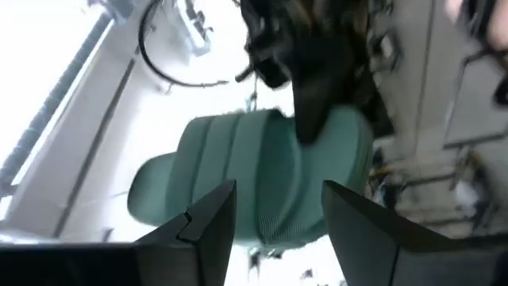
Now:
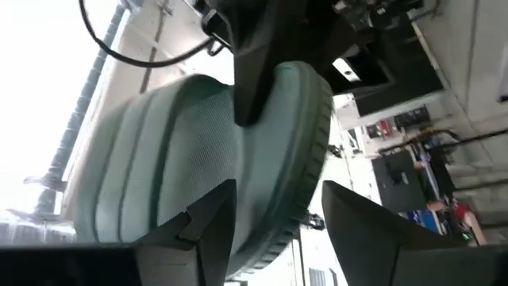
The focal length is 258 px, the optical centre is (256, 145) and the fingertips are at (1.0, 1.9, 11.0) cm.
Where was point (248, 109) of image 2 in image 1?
[312, 131]
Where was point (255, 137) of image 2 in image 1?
[311, 155]
